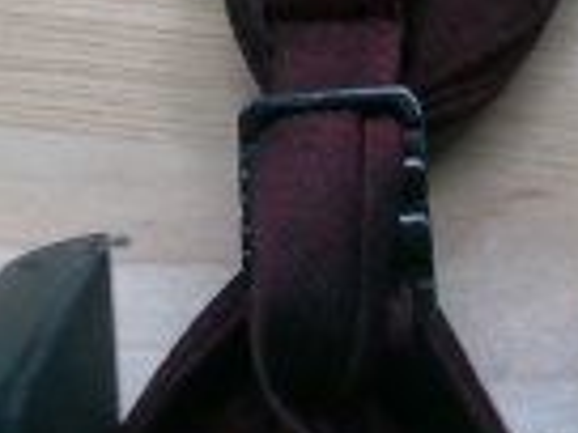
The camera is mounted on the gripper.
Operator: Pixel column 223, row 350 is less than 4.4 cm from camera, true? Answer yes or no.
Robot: No
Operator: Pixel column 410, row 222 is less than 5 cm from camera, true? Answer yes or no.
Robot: No
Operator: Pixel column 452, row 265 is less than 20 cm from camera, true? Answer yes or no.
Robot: Yes
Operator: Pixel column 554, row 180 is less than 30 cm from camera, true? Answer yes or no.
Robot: Yes
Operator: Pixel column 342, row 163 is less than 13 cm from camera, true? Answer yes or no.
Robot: Yes
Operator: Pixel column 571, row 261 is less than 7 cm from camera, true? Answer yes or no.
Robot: No
